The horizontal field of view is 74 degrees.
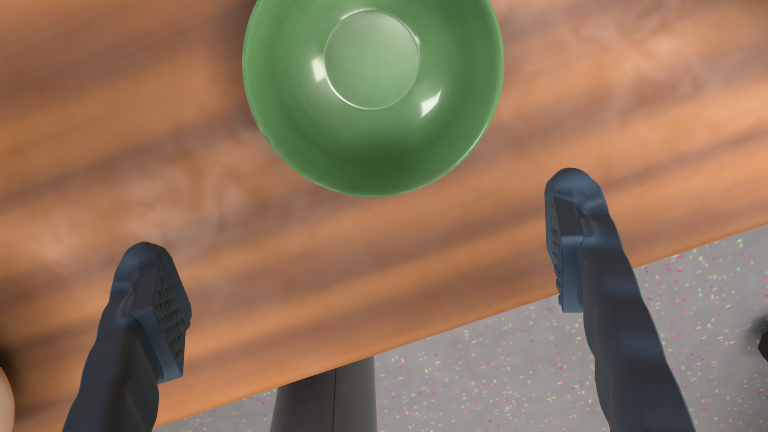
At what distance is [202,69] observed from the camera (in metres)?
0.26

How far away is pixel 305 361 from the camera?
0.34 meters

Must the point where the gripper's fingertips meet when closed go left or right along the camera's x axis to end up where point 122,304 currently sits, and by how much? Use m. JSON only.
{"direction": "left", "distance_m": 0.066}

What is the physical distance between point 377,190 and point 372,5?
0.09 meters

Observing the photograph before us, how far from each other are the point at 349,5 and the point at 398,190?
9.0cm

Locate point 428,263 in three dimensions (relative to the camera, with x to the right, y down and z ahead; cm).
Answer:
(2.7, 2.9, 31.3)

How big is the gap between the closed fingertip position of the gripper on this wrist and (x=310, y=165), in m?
0.07

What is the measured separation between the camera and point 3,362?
1.079 ft

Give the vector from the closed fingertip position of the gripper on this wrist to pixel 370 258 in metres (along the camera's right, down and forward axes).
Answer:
(0.000, 0.016, 0.133)

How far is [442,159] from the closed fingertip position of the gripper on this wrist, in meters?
0.08

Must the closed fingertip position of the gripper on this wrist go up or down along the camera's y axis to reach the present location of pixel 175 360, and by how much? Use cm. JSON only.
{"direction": "down", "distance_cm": 3.1}

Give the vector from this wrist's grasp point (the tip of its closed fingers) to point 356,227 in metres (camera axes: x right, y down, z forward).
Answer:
(-0.008, -0.003, 0.124)

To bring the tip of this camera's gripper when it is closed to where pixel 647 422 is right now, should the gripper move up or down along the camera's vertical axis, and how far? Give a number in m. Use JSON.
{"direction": "down", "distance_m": 0.023}

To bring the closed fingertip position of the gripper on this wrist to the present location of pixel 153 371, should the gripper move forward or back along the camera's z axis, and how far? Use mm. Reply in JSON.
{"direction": "back", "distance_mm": 36}

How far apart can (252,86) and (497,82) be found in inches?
4.10

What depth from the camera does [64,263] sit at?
0.986 feet

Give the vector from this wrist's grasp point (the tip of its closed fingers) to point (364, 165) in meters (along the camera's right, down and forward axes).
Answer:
(-0.002, -0.035, 0.077)

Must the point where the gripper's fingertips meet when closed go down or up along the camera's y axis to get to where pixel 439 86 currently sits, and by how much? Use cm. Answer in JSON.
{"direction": "up", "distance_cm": 7.5}

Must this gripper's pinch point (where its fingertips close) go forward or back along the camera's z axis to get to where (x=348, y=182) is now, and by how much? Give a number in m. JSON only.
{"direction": "forward", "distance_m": 0.063}

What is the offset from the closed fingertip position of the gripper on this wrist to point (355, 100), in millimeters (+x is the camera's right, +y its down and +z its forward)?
(-7, -69, 85)
